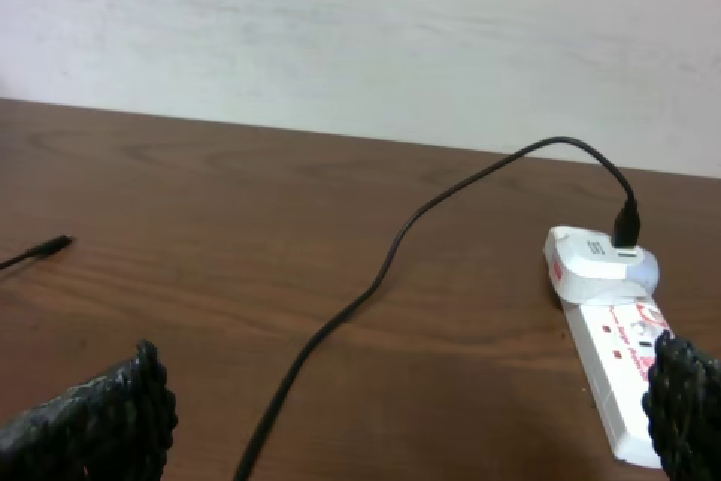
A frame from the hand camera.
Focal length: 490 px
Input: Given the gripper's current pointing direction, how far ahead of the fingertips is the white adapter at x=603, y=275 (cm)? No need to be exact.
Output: 21 centimeters
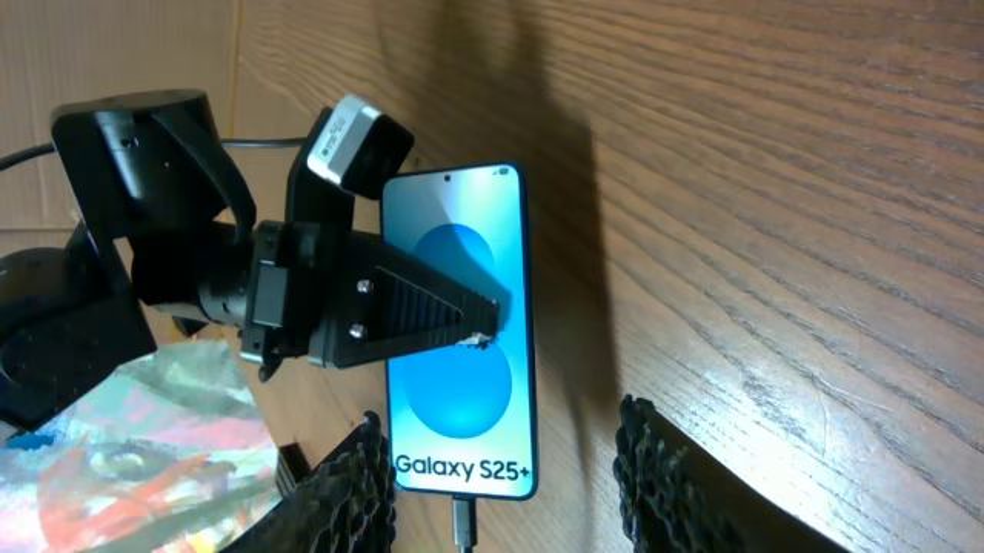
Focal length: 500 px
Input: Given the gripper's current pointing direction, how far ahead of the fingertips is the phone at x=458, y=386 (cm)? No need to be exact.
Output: 12 centimeters
